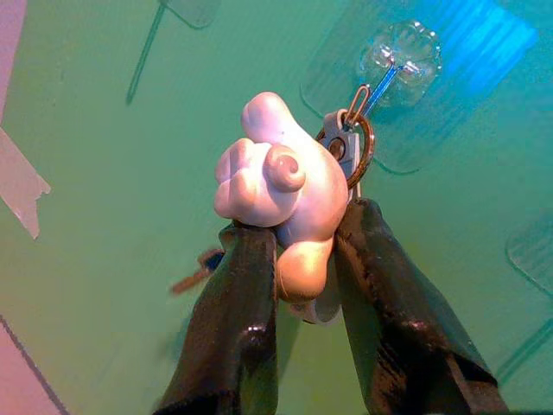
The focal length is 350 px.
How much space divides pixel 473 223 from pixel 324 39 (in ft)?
0.232

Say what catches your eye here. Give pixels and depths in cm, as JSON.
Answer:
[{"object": "keys", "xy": [282, 186], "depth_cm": 8.1}, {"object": "hook", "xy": [387, 73], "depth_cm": 10.1}]

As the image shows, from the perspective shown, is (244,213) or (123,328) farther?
(123,328)

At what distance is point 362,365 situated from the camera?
0.077 metres

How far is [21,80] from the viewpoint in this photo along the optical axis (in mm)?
171

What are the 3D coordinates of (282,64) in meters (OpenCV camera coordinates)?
(0.002, -0.045, 0.114)

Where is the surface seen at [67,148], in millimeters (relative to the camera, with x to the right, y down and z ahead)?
(-99, -26, 165)

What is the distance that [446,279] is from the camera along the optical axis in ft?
0.338

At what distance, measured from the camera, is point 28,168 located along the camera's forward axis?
180mm

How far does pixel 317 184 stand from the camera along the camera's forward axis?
86 mm

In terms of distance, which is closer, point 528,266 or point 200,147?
point 528,266

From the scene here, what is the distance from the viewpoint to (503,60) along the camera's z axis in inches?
3.62

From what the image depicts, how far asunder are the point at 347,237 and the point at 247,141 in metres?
0.034

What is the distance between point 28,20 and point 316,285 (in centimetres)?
18.0

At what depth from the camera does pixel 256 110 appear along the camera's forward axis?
98mm

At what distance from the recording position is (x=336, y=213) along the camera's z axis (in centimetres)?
8.8

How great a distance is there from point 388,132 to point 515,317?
0.209 ft

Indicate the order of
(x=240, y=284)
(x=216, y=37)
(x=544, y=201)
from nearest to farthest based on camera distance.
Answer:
(x=240, y=284)
(x=544, y=201)
(x=216, y=37)
